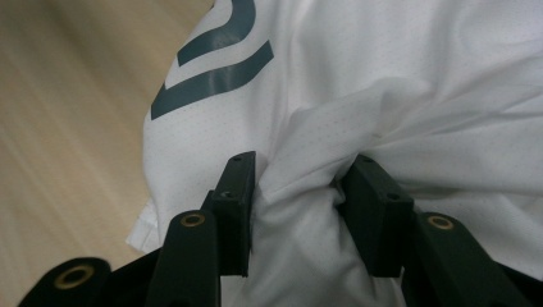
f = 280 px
camera to the white cloth located at (415, 77) distance pls
Options: 65 mm | 109 mm | 180 mm
Answer:
109 mm
From this vantage point, how far off is pixel (14, 96)?
Options: 318 mm | 217 mm | 148 mm | 101 mm
Answer:
148 mm
Say which is nearer to the lens: pixel (91, 33) or pixel (487, 24).
Options: pixel (487, 24) | pixel (91, 33)
Answer:
pixel (487, 24)
quick q: pixel (346, 49) under 200 mm from the cam?
Options: No | Yes
Answer:
Yes
